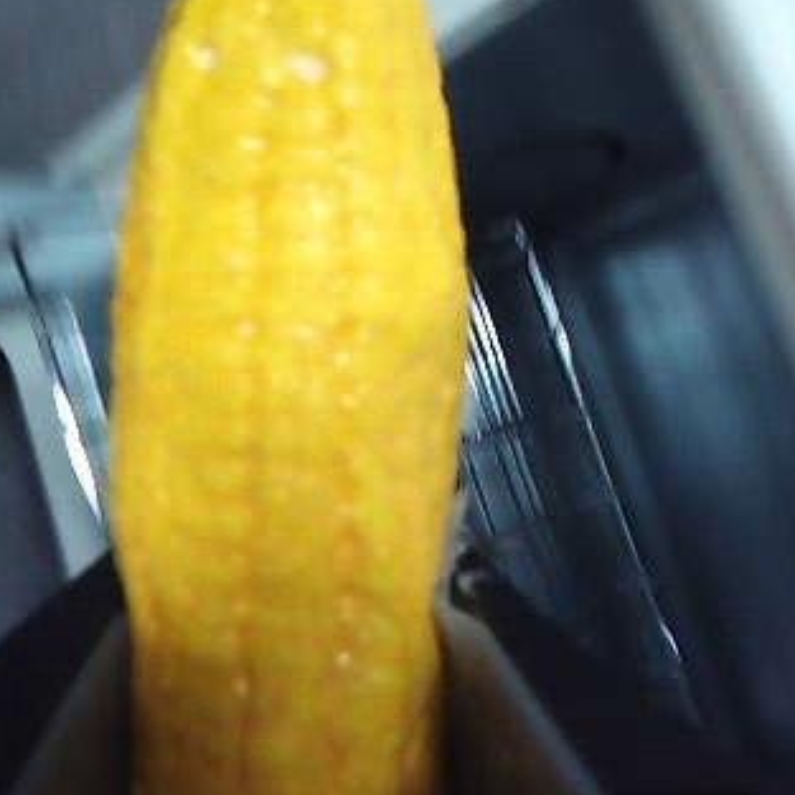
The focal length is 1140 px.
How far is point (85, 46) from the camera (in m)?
0.346
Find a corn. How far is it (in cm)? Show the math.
Position in the image: (288, 354)
Edge pixels: (110, 421), (460, 421)
Size in pixels = 460 − 110 = 350 px
Physical size ≈ 3.2 cm
Depth = focal length × physical size ÷ size in pixels = 1140 × 3.2 ÷ 350 = 10.4 cm
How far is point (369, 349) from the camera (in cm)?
9.7
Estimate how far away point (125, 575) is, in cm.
10.7
